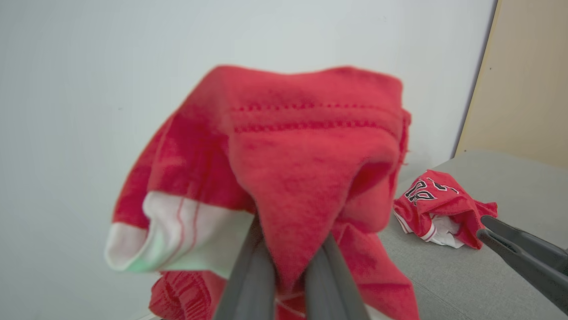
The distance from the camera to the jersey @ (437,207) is 19 in.
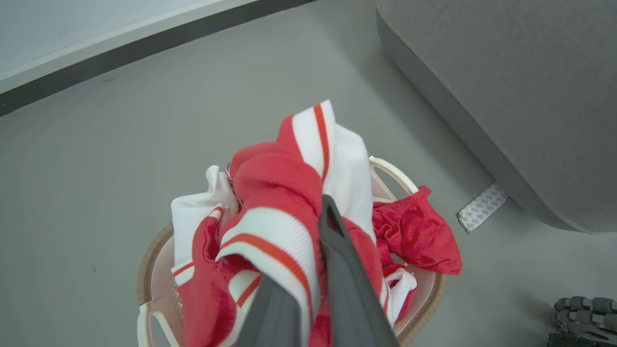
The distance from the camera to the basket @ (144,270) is 9 in.
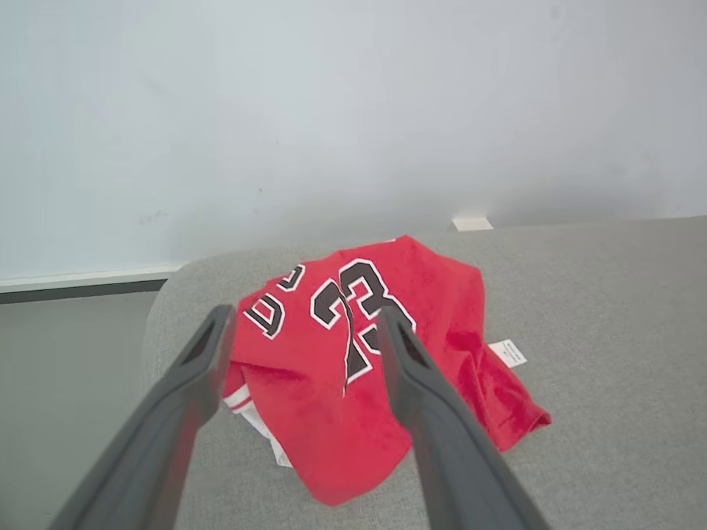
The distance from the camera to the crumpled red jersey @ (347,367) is 9 in.
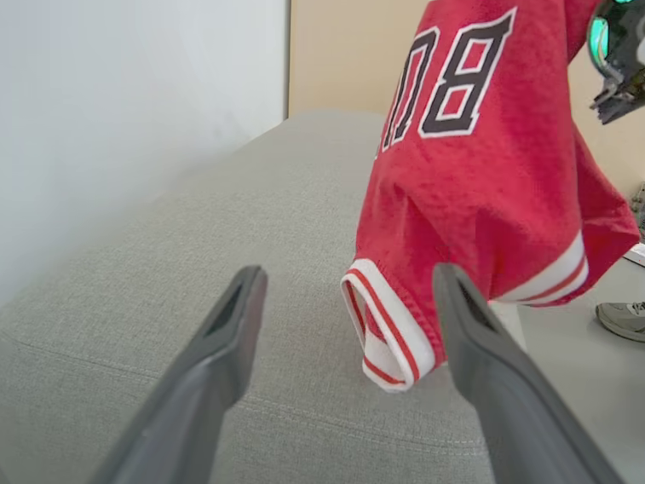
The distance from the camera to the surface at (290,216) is 21 in.
